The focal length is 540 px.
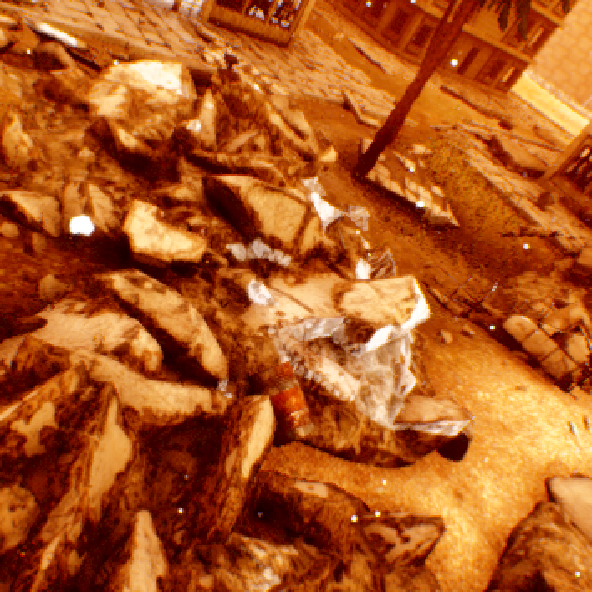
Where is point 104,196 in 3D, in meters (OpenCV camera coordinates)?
(-2.72, -1.39, 7.35)

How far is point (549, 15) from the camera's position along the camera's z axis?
42.9m

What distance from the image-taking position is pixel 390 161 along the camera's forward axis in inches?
728

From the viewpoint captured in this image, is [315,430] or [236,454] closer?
[236,454]

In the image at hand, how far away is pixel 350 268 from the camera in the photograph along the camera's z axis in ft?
32.3

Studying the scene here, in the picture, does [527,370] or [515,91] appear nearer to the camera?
[527,370]

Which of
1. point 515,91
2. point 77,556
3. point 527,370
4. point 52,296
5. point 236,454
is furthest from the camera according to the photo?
point 515,91

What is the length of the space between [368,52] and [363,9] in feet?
26.3

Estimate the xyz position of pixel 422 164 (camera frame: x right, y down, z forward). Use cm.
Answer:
(433, -457, 1937)

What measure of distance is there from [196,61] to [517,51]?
37.1m

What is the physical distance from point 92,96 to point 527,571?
34.6 ft

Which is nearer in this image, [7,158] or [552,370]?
[7,158]

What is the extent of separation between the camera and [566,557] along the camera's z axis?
741cm

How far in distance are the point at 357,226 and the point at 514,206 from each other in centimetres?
994

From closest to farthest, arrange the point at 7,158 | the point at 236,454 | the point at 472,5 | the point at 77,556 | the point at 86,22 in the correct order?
the point at 77,556 → the point at 236,454 → the point at 7,158 → the point at 472,5 → the point at 86,22

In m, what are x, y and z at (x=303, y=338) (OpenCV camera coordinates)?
(0.08, 0.61, 7.57)

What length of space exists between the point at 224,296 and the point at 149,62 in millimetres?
6738

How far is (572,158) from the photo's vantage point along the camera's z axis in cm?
2513

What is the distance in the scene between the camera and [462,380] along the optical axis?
35.0 feet

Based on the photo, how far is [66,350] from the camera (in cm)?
457

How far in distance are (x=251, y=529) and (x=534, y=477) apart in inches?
243

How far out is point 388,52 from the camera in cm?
3790

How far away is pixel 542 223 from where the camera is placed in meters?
21.2
